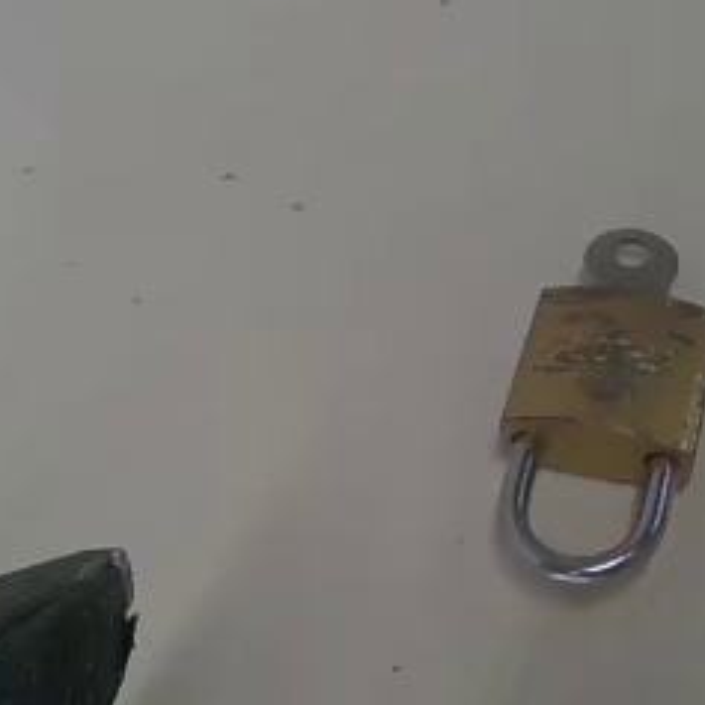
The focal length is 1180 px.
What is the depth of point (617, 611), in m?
0.137
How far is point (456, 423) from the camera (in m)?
0.155
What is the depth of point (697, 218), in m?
0.170
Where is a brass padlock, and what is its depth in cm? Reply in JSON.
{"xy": [614, 361], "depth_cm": 14.6}
